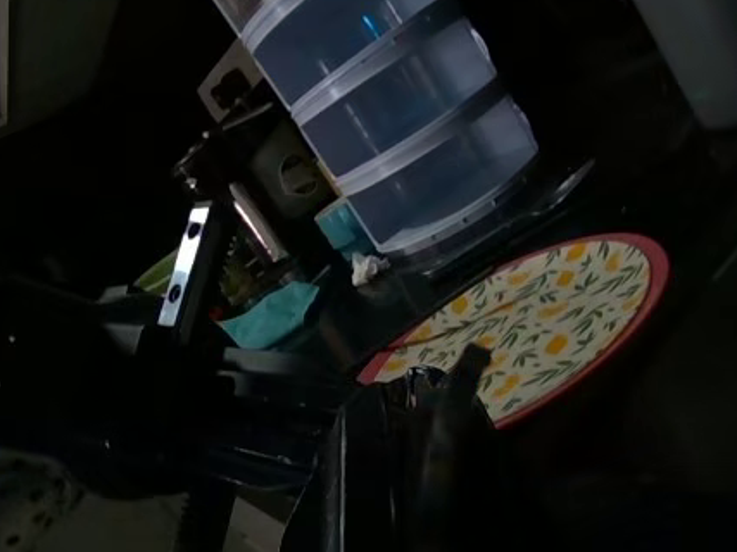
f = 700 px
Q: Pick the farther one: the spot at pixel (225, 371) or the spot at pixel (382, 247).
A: spot at pixel (382, 247)
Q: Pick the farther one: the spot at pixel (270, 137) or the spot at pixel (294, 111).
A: spot at pixel (270, 137)
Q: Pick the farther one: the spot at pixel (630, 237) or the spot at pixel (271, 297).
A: spot at pixel (271, 297)
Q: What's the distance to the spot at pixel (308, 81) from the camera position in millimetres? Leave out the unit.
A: 746
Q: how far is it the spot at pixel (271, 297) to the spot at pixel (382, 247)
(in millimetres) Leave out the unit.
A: 156
